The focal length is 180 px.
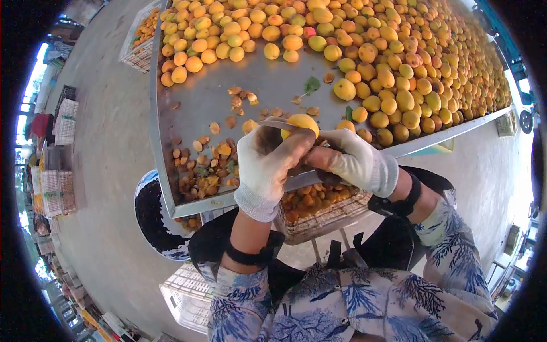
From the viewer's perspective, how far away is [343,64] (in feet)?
1.081

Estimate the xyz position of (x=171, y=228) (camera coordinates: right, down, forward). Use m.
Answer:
(-0.450, 0.251, 0.595)

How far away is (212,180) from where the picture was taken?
1.161 feet

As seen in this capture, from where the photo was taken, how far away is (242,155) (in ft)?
0.675

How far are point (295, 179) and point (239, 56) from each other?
1.026ft

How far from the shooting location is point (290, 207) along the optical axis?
2.268 feet

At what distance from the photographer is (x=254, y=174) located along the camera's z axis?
19.2cm

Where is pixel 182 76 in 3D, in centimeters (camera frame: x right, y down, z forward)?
(-24.8, -23.5, 35.3)

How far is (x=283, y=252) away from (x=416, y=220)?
2.452ft

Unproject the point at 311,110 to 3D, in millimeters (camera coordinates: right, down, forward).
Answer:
(65, -117, 339)

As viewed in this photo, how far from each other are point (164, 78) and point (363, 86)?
509 millimetres

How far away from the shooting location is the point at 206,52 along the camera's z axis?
0.342 metres

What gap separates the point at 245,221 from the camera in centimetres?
23.5

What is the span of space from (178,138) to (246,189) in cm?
28.7

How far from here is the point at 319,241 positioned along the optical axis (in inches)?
28.88

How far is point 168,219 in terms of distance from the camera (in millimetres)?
610
